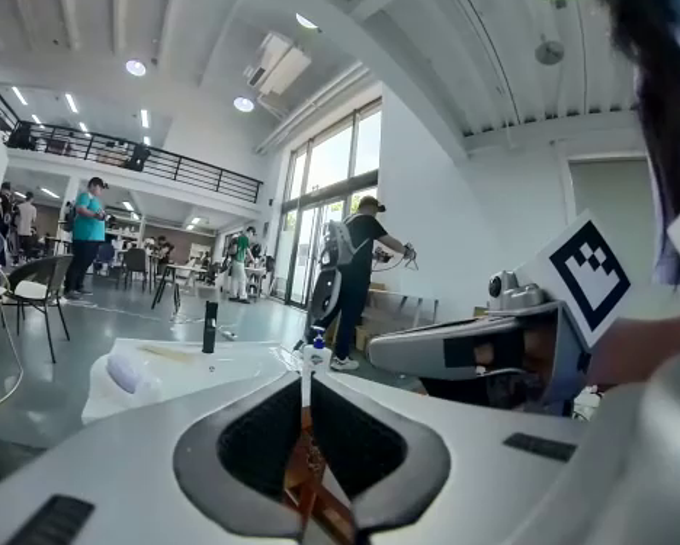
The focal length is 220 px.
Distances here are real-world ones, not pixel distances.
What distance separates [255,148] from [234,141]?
658 millimetres

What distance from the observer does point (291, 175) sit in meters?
5.727

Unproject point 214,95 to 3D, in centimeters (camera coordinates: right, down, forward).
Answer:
(-340.8, -509.5, 452.0)

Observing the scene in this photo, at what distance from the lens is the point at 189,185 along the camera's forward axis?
478.9cm

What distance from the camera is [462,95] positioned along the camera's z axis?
65.43 inches

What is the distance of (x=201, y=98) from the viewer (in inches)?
172.73

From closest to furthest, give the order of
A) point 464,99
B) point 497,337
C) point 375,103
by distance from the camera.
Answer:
point 497,337 → point 464,99 → point 375,103

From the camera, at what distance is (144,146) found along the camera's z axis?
3.913m

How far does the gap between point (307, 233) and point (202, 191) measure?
3.263 metres

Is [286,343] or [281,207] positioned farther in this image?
[281,207]

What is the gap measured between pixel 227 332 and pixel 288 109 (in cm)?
560.5

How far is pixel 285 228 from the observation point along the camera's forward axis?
559.2cm

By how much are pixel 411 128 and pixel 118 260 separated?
257.62 inches

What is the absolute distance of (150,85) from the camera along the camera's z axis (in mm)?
3355

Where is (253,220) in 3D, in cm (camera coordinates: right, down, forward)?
(-256.5, -157.6, 612.0)

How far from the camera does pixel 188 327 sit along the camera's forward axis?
6.920ft

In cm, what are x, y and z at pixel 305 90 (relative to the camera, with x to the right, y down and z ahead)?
(-68.9, -440.5, 432.9)

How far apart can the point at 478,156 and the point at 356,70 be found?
9.708 feet

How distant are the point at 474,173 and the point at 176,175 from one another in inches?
252.47

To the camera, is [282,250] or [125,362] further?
[282,250]

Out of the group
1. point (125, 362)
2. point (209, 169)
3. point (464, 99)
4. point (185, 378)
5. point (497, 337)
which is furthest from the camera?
point (209, 169)

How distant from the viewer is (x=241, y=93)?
4.556 m
